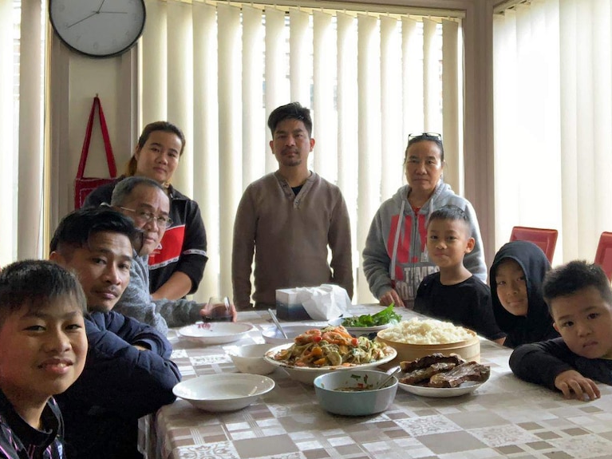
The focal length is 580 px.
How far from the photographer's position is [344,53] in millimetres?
3488

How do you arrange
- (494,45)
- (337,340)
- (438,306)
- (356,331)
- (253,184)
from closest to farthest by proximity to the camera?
1. (337,340)
2. (356,331)
3. (438,306)
4. (253,184)
5. (494,45)

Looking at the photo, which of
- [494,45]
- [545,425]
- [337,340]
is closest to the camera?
[545,425]

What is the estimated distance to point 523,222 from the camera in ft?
11.2

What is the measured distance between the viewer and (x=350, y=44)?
3513 millimetres

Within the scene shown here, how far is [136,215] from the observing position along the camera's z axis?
1958 mm

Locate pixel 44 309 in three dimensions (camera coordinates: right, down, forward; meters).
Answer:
(-0.48, 0.15, 1.07)

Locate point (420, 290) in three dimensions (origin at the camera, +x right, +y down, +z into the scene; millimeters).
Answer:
(484, 259, 2453)

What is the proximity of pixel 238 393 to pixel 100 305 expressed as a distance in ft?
1.52

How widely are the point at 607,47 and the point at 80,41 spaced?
2643 millimetres

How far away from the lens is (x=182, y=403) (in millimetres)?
1259

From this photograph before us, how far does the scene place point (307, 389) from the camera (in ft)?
4.38

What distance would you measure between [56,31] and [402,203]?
199 cm

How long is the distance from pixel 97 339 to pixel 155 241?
711 millimetres

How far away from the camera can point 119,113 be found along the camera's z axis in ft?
10.5

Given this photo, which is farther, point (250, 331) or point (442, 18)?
point (442, 18)

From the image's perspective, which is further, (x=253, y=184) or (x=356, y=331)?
(x=253, y=184)

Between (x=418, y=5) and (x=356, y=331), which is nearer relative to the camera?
(x=356, y=331)

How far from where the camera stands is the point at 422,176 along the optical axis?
264cm

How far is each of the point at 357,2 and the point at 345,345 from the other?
104 inches

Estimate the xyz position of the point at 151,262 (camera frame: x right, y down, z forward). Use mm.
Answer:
(-661, 140, 2502)

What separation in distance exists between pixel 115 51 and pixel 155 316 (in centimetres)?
189

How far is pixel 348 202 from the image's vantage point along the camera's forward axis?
11.7ft
